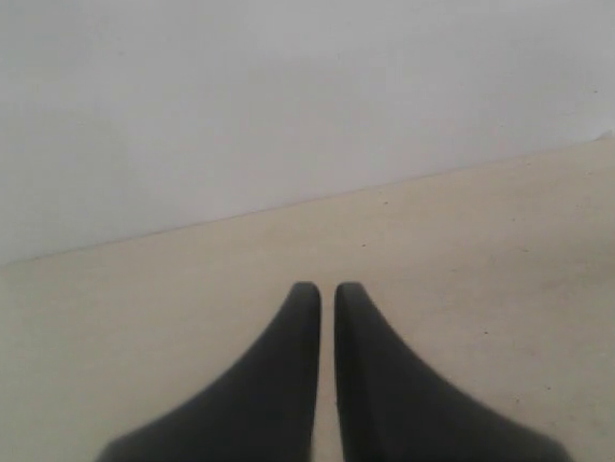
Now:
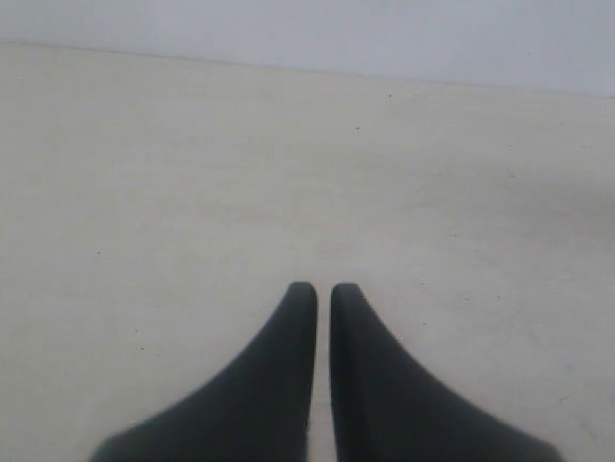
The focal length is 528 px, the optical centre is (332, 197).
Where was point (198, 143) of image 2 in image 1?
[219, 310]
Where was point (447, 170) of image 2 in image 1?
[462, 269]
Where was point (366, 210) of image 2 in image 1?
hidden
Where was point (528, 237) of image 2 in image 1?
[561, 319]
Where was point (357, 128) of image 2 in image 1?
[365, 250]
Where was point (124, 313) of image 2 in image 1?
out of view
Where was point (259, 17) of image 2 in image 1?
[250, 173]
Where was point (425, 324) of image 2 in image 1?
hidden
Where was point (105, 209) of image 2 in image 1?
[143, 407]
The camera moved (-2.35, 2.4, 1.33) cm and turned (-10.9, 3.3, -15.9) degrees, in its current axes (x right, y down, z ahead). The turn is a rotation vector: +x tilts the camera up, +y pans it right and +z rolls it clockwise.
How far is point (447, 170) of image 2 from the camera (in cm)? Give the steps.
Match in image 1: (462, 269)
Lens distortion: small
Corrected for the turn = (462, 269) rotated by (10.9, -3.3, 15.9) degrees = (419, 197)
Shift in x = 419 - 447 = -28 px
Pixels from centre = 419 - 332 = 87 px
Depth = (focal length * move right - pixels from centre * move ahead) / shift = (528 * (-2.35) - 87 * 1.33) / (-28) = (-1240.8 - 115.71) / (-28) = -1356.51 / (-28) = 48.4 cm
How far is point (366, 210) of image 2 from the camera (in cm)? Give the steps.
Match in image 1: hidden, so can't triangulate
Depth ≈ 42.4 cm
